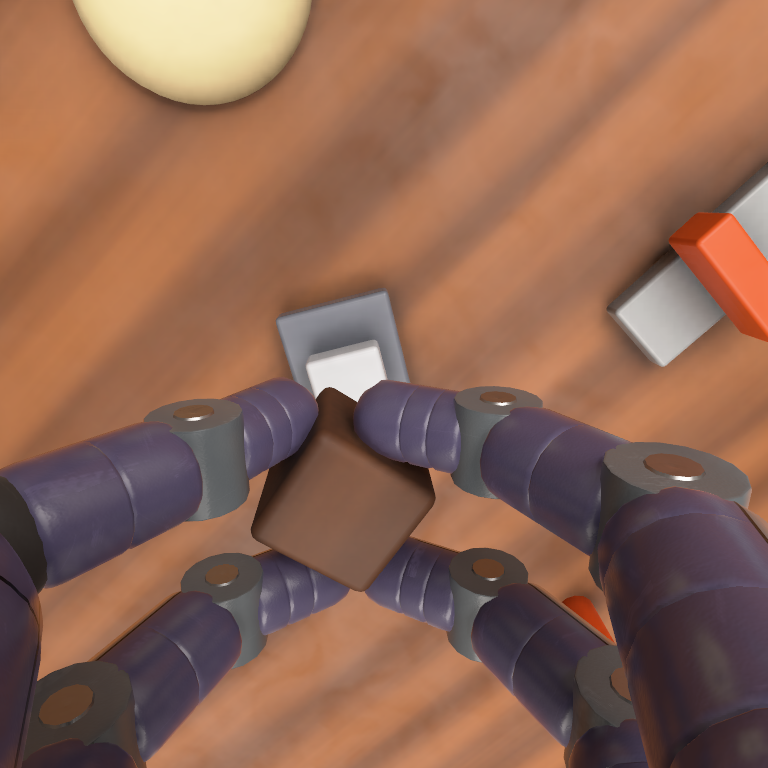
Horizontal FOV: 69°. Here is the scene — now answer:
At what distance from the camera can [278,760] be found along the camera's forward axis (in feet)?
1.039

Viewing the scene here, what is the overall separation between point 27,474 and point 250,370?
0.160 metres

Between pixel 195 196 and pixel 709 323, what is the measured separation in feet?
0.717

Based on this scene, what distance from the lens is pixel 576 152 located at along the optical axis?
222 mm

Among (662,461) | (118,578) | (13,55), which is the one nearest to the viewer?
(662,461)

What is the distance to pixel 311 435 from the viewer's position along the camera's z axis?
0.128 metres

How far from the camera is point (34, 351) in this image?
0.783 ft

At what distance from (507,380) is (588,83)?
123mm

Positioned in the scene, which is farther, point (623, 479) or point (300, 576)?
point (300, 576)

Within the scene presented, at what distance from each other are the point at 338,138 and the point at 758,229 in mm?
171

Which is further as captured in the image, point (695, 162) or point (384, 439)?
point (695, 162)

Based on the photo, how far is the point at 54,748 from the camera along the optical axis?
8.9 centimetres

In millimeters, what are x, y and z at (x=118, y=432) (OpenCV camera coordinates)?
(-49, 9, 102)

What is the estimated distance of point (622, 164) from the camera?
0.733ft

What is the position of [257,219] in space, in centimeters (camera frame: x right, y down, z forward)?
(-5.2, -6.7, 22.5)

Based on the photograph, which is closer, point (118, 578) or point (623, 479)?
point (623, 479)

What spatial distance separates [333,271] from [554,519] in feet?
0.529

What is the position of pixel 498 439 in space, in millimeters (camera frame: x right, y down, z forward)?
(23, 11, 109)

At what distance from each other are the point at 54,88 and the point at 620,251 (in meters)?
0.232

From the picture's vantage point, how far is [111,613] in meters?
0.282

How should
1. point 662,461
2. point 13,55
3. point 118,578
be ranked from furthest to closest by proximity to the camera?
point 118,578
point 13,55
point 662,461

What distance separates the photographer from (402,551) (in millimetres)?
143

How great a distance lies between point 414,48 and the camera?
20.8 centimetres
